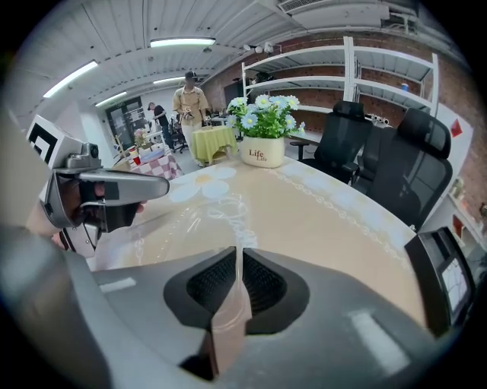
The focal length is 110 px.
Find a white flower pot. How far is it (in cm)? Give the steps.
Pixel: (257, 152)
Endpoints: (240, 151), (284, 152)
Size in the image = sqrt((284 - 240)**2 + (152 - 151)**2) = 44 px
True size ~ 11.8 cm
Distance from the camera = focal length * true size / size in the image = 110 * 11.8 / 44 = 29.5 cm
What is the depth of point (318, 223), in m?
0.156
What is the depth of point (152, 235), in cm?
15.4
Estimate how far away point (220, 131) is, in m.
1.397
